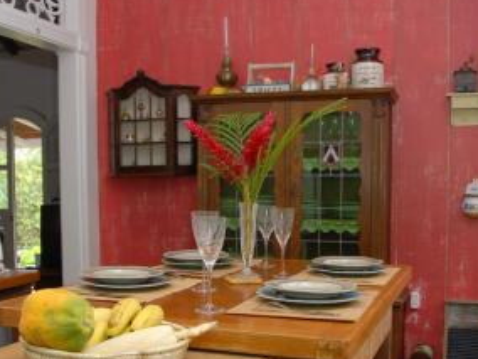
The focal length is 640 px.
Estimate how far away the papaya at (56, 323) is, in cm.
111.7
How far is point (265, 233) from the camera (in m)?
2.256
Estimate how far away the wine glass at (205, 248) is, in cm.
182.2
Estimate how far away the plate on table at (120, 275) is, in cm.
189.4
